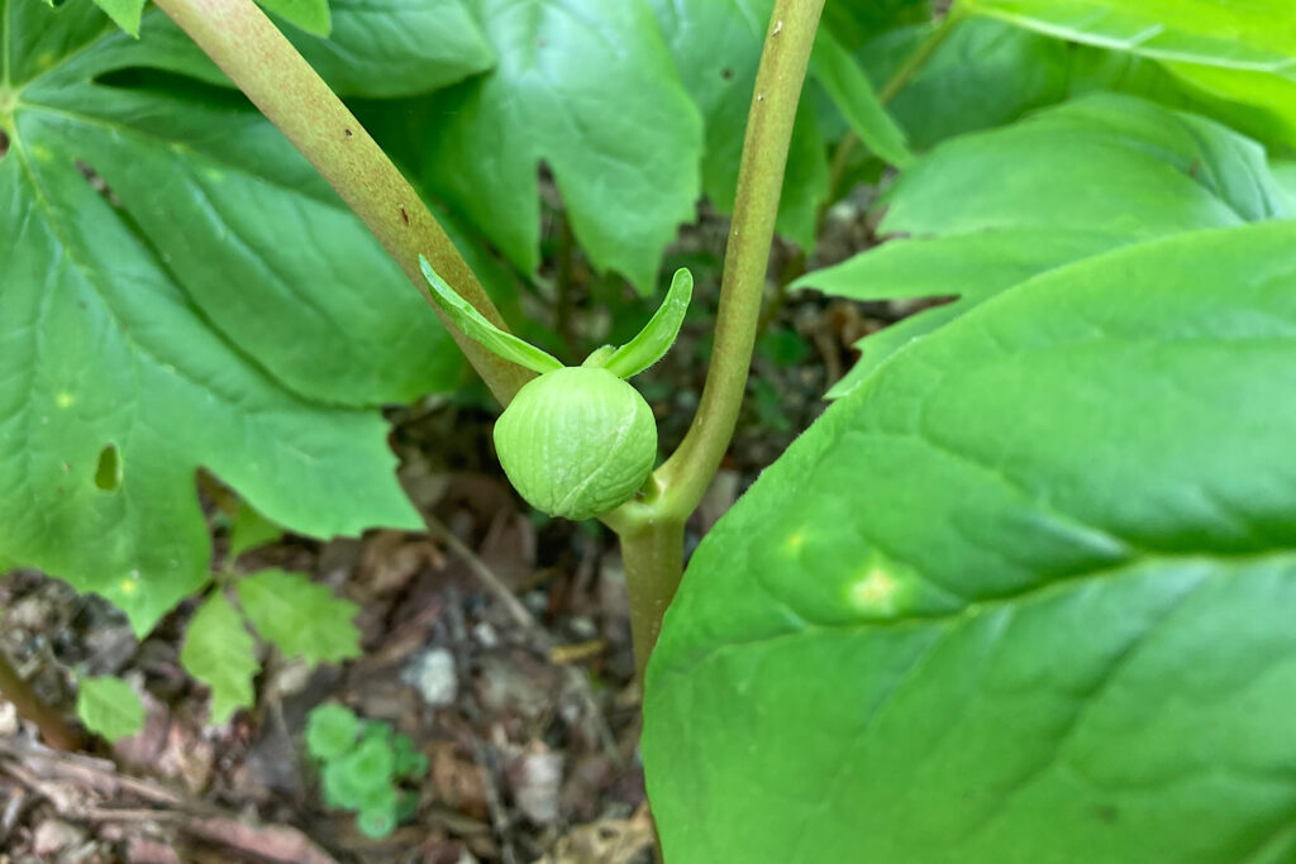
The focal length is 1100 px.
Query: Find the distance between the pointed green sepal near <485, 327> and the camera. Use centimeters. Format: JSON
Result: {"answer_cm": 10.5}
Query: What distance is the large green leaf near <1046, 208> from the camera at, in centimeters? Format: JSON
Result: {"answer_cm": 16.0}
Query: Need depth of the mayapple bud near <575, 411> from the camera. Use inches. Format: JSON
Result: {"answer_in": 4.1}
